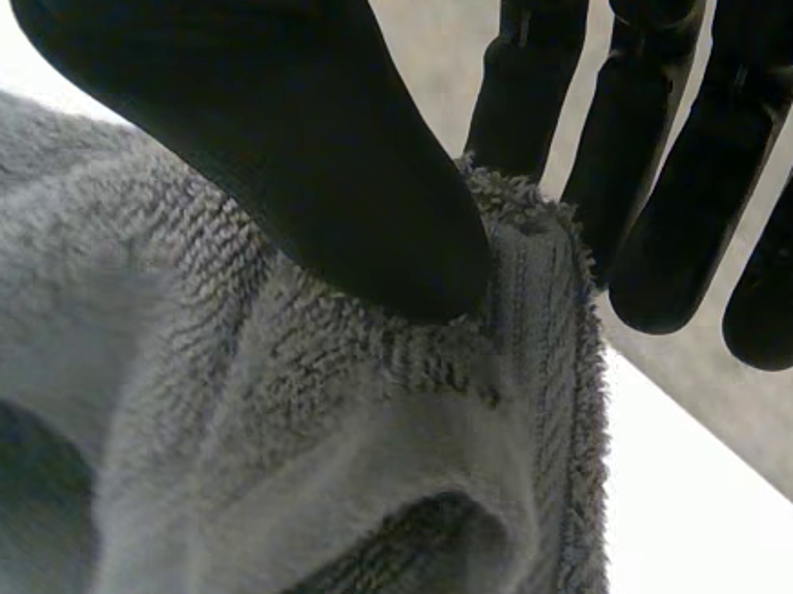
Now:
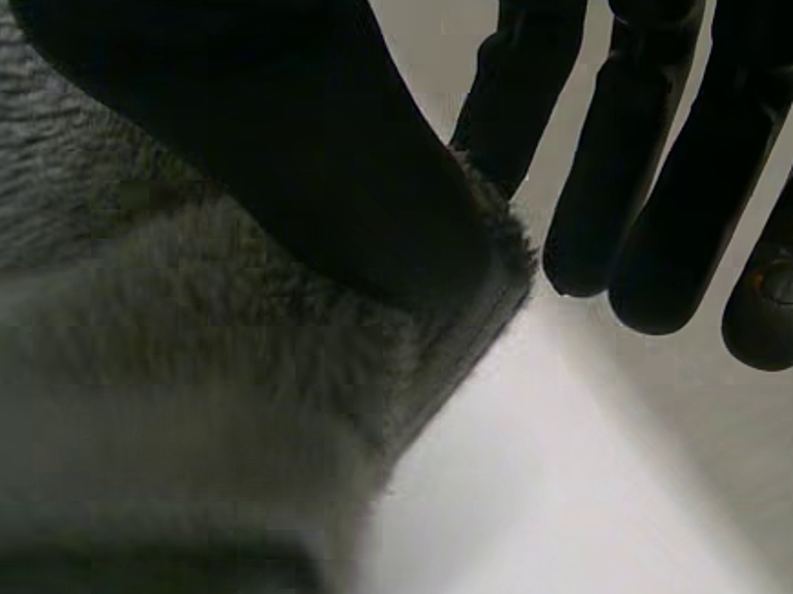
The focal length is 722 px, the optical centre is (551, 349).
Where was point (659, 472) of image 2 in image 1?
out of view
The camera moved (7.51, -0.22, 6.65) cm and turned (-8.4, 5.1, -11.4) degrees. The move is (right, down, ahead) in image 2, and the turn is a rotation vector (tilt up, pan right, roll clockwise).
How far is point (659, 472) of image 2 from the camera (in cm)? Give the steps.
In image 1: out of view, so can't triangulate
Depth by eye ≈ 62.4 cm
